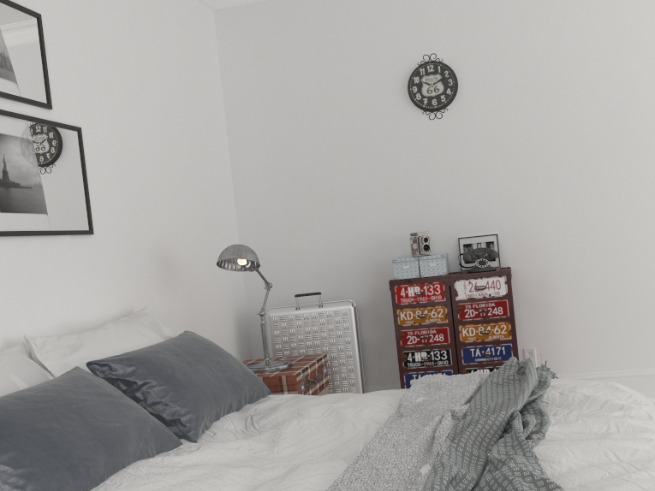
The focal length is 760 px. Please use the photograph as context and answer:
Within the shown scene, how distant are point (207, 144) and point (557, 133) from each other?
7.34 ft

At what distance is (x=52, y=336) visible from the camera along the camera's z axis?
2.92 metres

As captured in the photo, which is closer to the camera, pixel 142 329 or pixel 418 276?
pixel 142 329

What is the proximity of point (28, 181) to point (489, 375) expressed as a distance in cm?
204

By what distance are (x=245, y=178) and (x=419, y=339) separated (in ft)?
5.41

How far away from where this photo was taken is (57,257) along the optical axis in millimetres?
3227

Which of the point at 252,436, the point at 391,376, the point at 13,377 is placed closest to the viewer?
the point at 13,377

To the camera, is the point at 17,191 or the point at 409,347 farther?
the point at 409,347

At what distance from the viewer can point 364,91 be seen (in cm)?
508

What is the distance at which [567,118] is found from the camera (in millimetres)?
4764

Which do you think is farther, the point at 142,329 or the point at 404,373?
the point at 404,373

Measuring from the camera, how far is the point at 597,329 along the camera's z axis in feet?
15.6

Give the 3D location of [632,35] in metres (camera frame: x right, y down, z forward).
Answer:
(1.88, -1.29, 4.66)

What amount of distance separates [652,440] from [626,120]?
9.66ft

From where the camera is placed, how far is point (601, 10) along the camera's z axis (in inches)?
185

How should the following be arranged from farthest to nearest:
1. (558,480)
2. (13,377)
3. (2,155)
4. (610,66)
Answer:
(610,66), (2,155), (13,377), (558,480)

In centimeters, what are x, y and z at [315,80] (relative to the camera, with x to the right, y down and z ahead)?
(-8, -111, 515)

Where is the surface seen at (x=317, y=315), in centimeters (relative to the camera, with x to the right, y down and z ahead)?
(-7, 45, 489)

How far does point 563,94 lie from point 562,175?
0.51 metres

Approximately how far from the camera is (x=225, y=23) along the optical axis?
17.4 ft

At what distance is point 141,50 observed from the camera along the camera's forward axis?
4193 millimetres

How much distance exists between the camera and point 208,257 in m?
4.76

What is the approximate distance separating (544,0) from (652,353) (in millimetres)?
2321
